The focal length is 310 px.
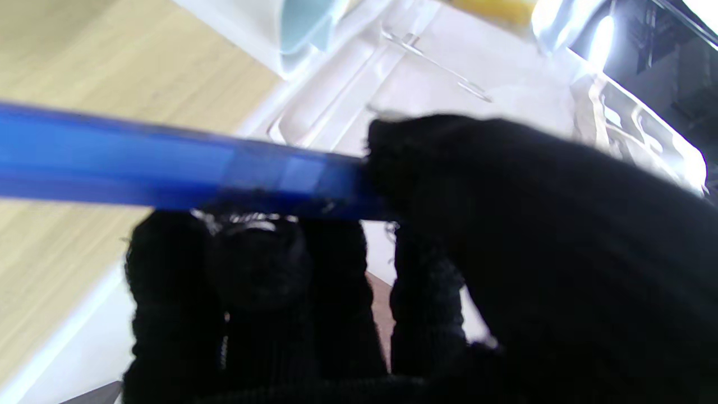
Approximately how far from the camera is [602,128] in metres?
0.82

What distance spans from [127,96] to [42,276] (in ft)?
0.59

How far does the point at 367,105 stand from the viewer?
1.984 ft

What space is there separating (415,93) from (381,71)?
0.298 feet

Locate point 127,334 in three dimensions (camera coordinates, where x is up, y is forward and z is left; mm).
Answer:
(-160, 380, 277)

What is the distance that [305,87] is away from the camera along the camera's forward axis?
55.2 centimetres

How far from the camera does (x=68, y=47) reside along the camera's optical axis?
16.9cm

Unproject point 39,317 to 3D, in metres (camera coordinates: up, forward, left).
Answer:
(-0.107, 0.292, 0.301)

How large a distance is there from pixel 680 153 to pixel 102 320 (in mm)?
1434

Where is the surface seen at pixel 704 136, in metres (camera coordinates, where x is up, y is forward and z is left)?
(0.625, 2.630, -3.132)

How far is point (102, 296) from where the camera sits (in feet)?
1.23

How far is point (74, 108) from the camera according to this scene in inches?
7.62

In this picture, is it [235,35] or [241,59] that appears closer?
[235,35]

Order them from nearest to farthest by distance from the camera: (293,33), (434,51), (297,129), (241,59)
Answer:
1. (293,33)
2. (241,59)
3. (297,129)
4. (434,51)

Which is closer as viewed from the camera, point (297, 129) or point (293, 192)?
point (293, 192)

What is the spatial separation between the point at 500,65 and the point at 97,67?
2.863ft

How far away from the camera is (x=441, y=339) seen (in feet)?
0.38

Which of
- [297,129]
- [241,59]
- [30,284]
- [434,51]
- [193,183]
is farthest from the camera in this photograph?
[434,51]

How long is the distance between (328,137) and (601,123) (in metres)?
0.78

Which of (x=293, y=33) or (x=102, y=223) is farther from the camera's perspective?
(x=102, y=223)

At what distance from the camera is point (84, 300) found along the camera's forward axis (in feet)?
1.16

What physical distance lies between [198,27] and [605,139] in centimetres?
97.2

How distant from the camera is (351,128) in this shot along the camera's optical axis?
0.56 meters
